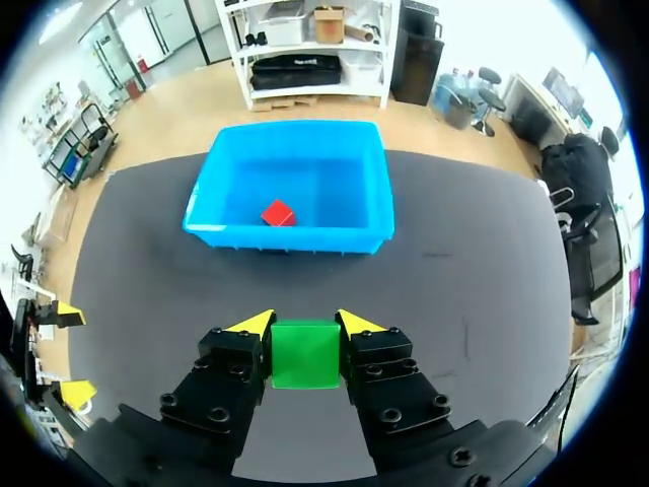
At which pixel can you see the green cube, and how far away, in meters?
[305,353], 0.089 meters

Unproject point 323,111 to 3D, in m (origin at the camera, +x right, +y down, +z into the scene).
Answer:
(0.085, -0.974, 1.468)

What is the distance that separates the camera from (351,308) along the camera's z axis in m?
0.238

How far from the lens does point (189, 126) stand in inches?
61.55

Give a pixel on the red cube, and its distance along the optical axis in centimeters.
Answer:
[276, 213], 25.3 centimeters

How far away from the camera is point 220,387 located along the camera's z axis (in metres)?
0.055

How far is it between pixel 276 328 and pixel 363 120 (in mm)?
1644

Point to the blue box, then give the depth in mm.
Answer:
(289, 242), 239 mm

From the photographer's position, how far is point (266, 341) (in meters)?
0.088

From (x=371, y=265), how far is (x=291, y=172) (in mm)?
178

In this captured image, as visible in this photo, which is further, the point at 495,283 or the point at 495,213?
the point at 495,213

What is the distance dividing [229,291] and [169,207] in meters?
0.197

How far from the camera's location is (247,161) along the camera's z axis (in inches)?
12.64

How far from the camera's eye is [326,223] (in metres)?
0.279

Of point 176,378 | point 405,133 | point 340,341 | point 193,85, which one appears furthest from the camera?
point 193,85

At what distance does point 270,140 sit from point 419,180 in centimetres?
23.6

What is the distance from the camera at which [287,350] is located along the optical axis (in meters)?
0.090

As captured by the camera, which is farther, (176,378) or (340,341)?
(176,378)

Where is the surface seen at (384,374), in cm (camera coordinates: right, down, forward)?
(2.6, 5.0, 6.3)

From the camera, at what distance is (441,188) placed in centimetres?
29.5
